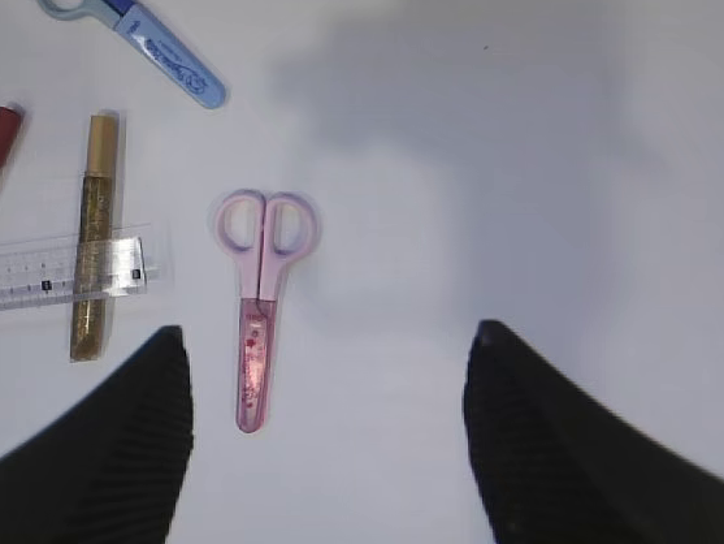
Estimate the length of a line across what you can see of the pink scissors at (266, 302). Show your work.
Real span ~ 11.1 cm
Opposite edges: (266, 199), (266, 411)
Apparent span = 411 - 199 = 212 px
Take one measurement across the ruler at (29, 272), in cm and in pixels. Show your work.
Real span ~ 3.6 cm
Opposite edges: (26, 244), (33, 306)
Apparent span = sqrt((33 - 26)**2 + (306 - 244)**2) = 62 px
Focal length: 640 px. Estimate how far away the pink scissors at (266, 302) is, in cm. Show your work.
Distance = focal length * real span / apparent span = 640 * 11.1 / 212 = 33.5 cm
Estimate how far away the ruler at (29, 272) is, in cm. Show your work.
Distance = focal length * real span / apparent span = 640 * 3.6 / 62 = 37.2 cm
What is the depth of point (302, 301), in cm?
33.1
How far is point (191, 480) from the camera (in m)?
0.341
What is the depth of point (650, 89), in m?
0.303
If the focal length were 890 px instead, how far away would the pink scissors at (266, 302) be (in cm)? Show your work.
Distance = focal length * real span / apparent span = 890 * 11.1 / 212 = 46.6 cm
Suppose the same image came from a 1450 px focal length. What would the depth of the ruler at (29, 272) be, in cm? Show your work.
Distance = focal length * real span / apparent span = 1450 * 3.6 / 62 = 84.2 cm
